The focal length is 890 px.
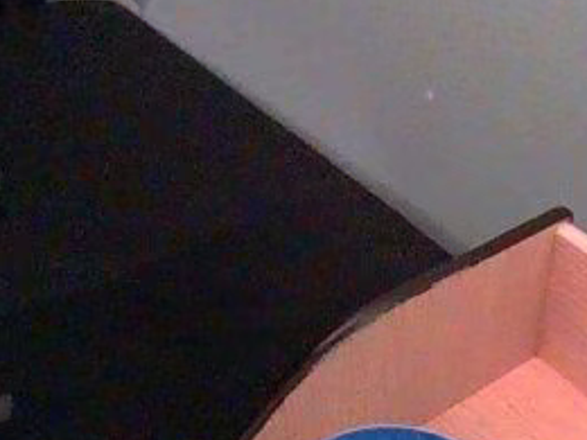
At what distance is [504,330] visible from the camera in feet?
0.872

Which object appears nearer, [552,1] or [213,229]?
[552,1]

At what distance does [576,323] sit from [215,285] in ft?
0.756

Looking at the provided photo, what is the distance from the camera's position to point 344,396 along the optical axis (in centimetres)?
23.7

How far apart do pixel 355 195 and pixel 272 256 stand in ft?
0.230

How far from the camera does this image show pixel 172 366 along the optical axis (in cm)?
41.2

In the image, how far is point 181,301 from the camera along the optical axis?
0.447m

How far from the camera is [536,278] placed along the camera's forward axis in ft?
0.854

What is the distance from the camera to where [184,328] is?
432 millimetres

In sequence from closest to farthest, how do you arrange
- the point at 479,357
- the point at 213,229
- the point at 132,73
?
the point at 479,357 < the point at 213,229 < the point at 132,73

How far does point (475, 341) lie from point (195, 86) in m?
0.400

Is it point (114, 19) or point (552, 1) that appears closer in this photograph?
point (552, 1)

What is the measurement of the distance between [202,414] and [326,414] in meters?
0.163

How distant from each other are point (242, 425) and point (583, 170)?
0.181 metres

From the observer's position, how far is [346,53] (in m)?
0.486

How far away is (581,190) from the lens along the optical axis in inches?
14.65

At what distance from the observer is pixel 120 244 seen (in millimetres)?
487

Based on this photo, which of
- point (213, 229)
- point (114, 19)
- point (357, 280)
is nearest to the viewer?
point (357, 280)

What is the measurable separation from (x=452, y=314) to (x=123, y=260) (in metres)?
0.266

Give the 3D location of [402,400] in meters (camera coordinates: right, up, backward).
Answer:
(0.032, -0.052, -0.254)

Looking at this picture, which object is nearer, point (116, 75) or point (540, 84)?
point (540, 84)

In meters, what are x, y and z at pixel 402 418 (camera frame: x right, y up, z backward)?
(0.032, -0.059, -0.259)

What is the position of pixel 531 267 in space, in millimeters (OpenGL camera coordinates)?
(70, -14, -256)
